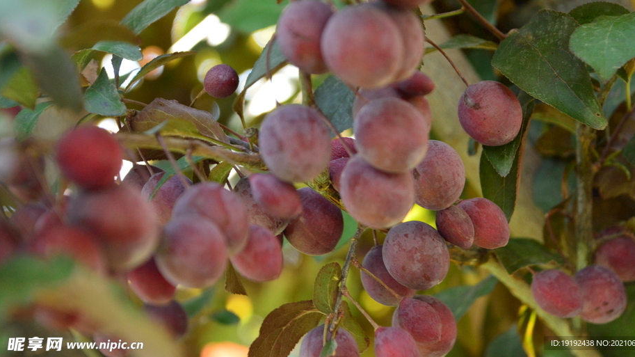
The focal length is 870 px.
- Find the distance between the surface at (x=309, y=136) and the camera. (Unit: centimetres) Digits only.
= 25.6
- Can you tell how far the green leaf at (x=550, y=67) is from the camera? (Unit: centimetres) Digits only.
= 33.8
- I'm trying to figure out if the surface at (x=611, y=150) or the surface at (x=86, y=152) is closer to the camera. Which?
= surface at (x=86, y=152)
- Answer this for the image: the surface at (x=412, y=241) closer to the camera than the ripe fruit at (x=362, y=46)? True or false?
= False.
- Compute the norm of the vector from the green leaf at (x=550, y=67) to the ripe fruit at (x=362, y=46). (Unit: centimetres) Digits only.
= 12.6
